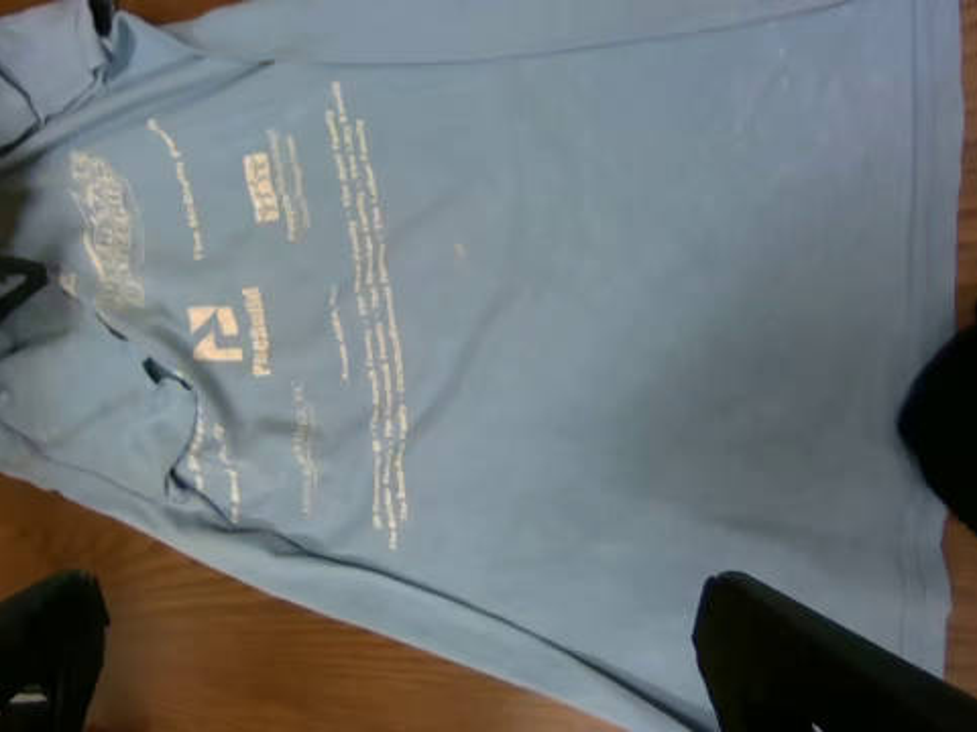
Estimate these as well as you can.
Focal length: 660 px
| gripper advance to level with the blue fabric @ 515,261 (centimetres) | 24.6 |
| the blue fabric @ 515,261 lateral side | right |
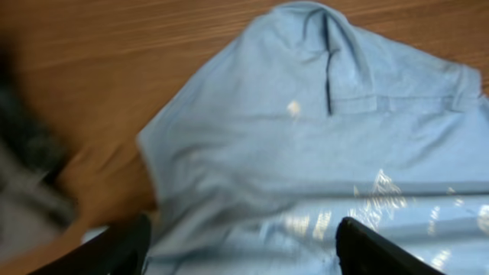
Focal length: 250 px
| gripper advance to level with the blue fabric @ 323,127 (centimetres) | 17.4 |
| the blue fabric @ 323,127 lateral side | right |
